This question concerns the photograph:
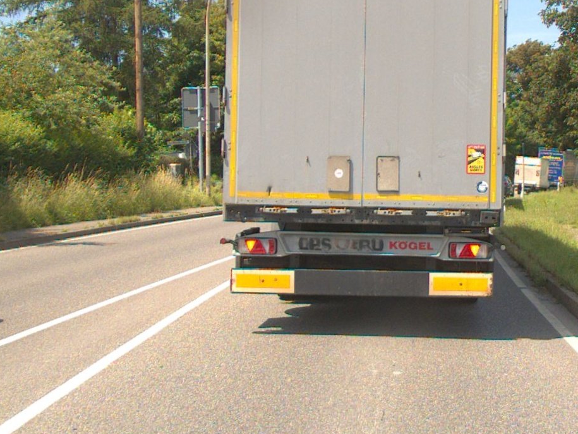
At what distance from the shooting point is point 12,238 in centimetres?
1966

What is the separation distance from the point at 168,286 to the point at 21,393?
6.18 metres

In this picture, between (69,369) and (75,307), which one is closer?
(69,369)

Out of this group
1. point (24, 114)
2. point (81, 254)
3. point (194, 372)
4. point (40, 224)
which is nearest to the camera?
point (194, 372)

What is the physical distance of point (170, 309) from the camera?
11151 mm

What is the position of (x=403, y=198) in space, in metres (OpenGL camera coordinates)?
(1.02, 0.15, -9.07)

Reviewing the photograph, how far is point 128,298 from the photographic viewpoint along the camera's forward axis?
12.0 meters

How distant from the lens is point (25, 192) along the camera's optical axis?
925 inches

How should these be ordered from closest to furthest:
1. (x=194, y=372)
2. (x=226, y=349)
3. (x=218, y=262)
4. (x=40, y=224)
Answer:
(x=194, y=372), (x=226, y=349), (x=218, y=262), (x=40, y=224)

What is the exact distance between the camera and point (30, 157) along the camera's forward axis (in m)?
25.4

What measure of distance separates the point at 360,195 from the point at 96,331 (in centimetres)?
273

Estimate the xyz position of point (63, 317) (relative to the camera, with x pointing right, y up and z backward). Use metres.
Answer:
(-2.23, -0.95, -10.60)

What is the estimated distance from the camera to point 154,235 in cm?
2264

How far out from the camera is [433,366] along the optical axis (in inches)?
314

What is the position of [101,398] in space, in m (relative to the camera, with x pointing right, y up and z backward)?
(-1.23, -1.13, -6.98)

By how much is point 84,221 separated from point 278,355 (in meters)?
17.6

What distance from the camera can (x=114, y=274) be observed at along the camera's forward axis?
48.1ft

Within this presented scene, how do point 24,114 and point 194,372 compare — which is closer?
point 194,372

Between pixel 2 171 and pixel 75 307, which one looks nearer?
pixel 75 307

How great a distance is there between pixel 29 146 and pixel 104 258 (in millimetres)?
9079

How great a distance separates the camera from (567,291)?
38.2 feet

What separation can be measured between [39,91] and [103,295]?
1608cm

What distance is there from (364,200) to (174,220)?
1906cm
